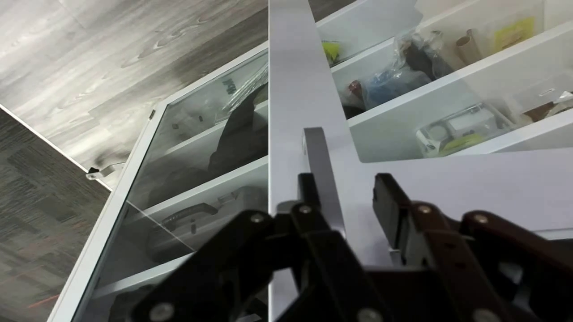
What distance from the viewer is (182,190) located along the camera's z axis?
971mm

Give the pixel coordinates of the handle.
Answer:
(320, 158)

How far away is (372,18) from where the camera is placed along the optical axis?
1114 mm

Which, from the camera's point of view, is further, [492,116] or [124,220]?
[124,220]

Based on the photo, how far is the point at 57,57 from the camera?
128.6 centimetres

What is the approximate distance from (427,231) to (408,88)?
775mm

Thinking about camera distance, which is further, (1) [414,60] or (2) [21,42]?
(2) [21,42]

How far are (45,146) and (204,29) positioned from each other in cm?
98.6

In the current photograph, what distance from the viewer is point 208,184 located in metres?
0.81

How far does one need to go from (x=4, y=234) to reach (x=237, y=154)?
1930 millimetres

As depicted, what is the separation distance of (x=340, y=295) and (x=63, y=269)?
9.048 feet

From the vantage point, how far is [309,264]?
0.10 meters

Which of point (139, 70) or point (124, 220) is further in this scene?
point (139, 70)

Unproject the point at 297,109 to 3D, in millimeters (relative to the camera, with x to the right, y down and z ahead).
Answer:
(7, -42, 260)

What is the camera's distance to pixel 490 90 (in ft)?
2.15

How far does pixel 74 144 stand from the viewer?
155.8 cm

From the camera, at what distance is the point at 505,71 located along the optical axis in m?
0.63

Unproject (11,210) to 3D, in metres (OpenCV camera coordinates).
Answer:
(-1.545, 0.272, 1.834)
